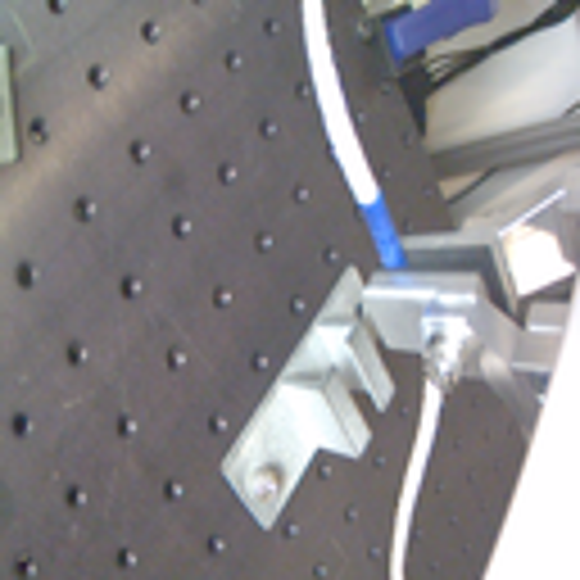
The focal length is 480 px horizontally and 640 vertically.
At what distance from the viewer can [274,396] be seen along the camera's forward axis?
0.593 ft

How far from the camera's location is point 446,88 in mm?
971

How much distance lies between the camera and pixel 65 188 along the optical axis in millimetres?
140

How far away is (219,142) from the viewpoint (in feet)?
0.569

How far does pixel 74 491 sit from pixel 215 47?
131 mm

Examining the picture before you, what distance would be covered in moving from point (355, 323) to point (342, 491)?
64 mm

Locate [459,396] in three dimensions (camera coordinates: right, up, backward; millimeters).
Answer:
(101, -47, -261)

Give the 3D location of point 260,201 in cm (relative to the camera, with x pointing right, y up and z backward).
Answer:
(-1.0, 2.5, -18.4)

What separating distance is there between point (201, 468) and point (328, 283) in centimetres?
8.0

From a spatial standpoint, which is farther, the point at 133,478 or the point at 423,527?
the point at 423,527

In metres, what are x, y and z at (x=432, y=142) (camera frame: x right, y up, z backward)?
(0.348, 0.260, -1.072)

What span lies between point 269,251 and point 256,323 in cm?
2.2

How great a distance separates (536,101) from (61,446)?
975mm

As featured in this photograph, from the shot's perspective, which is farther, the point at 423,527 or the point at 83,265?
the point at 423,527

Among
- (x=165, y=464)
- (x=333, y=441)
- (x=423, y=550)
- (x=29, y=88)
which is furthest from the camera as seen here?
(x=423, y=550)

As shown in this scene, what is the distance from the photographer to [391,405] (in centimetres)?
22.5

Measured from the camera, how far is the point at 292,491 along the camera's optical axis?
188 mm

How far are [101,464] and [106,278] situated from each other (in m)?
0.046

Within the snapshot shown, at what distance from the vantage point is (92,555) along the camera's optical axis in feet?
0.457

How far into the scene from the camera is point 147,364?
0.506 feet

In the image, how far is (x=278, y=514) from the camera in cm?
18.4

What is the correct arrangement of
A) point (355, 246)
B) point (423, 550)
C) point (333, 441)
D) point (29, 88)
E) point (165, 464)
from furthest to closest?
point (423, 550), point (355, 246), point (333, 441), point (165, 464), point (29, 88)
